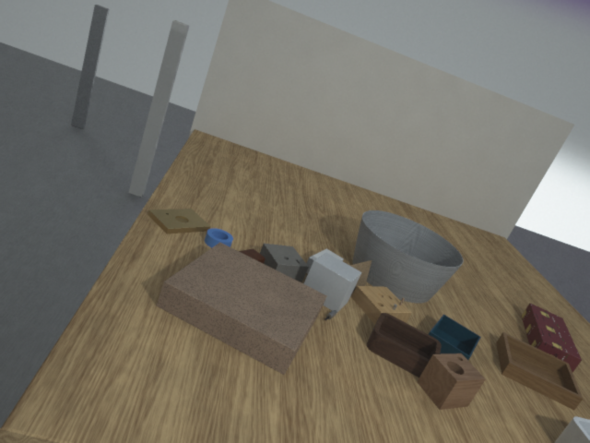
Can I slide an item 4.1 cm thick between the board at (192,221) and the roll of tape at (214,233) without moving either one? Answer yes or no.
no
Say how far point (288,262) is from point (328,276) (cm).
8.4
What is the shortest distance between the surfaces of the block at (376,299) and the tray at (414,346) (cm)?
0.7
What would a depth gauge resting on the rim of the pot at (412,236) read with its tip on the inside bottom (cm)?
10.4
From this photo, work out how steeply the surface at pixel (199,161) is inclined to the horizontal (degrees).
0
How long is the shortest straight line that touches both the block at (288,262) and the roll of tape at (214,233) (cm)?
5.7
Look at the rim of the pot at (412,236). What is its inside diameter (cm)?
23.1
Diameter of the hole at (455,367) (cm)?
2.8
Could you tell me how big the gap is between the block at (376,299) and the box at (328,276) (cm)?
2.2
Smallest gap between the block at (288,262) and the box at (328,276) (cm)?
1.4
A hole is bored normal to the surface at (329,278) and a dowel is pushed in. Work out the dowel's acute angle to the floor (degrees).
0
